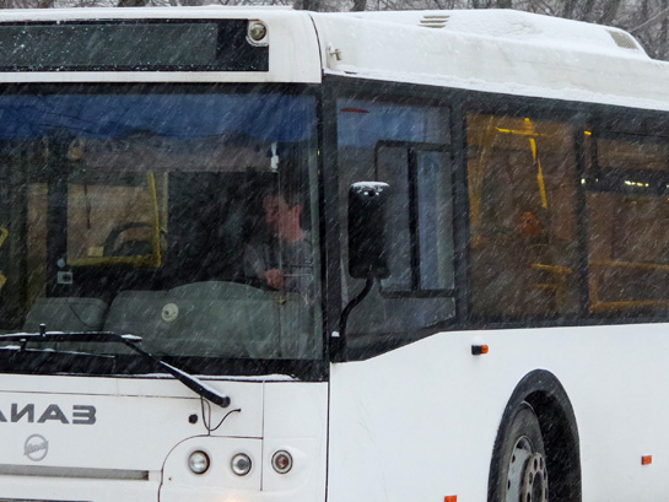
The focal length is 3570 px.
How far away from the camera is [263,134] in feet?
50.6

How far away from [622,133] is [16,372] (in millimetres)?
5338

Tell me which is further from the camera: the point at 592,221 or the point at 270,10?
the point at 592,221

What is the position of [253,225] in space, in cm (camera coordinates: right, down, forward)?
(-35, -11, 1534)

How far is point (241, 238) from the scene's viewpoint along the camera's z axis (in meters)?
15.3

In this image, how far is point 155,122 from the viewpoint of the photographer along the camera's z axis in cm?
1561

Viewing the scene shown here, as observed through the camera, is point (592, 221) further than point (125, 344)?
Yes

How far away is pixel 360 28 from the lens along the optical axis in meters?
16.2

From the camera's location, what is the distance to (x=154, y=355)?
15.2 meters

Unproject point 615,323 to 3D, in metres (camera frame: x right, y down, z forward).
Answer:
(1.54, 0.40, 19.55)

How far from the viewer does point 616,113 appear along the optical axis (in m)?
19.8

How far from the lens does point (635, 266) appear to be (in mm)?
19946

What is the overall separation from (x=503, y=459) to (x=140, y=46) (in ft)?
10.2

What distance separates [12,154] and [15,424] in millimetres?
1249

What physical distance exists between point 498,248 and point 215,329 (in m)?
2.85

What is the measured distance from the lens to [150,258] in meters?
15.4

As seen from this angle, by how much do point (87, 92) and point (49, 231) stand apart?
0.66 m

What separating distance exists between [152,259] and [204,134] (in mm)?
589

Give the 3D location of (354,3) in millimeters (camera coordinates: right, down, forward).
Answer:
(235, -2962, 42626)

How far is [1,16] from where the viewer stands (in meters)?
16.2
